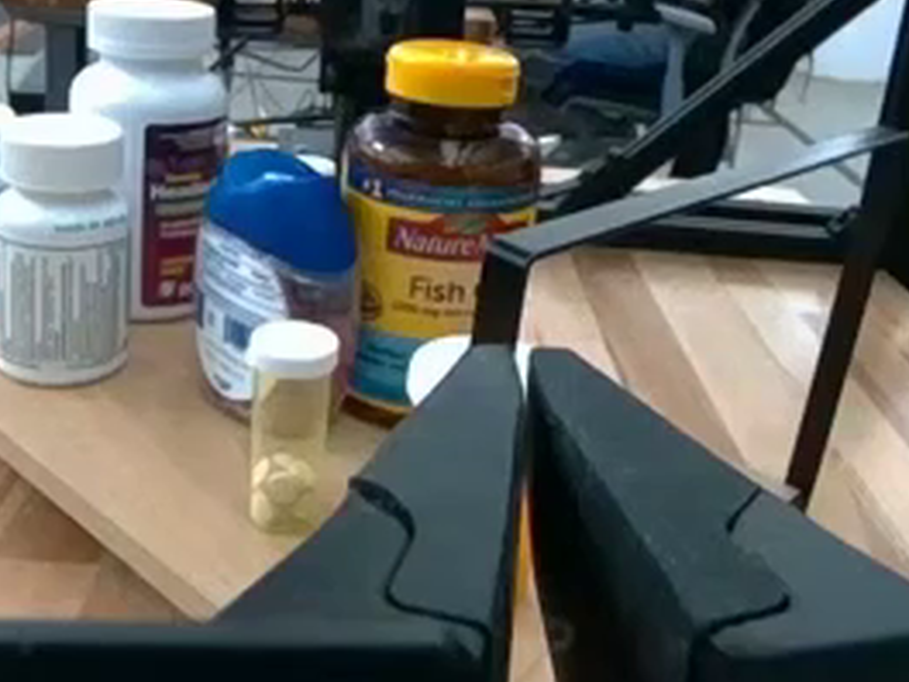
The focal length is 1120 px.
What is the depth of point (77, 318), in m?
0.41
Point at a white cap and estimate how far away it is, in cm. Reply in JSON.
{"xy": [60, 146], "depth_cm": 39.7}
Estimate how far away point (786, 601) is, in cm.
6.0
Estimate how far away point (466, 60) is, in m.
0.39
